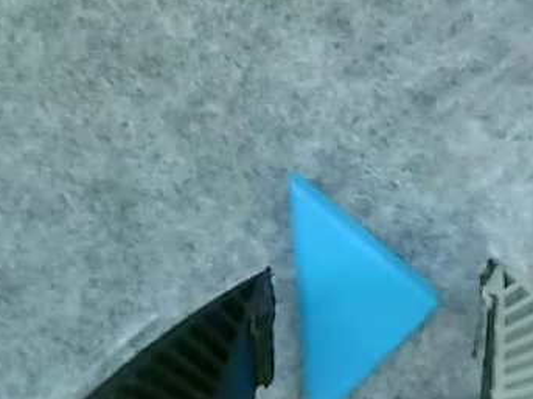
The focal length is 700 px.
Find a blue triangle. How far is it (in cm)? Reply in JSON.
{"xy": [339, 301], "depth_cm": 12.7}
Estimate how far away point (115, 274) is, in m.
0.136
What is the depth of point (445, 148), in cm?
12.5
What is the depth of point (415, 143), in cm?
12.5
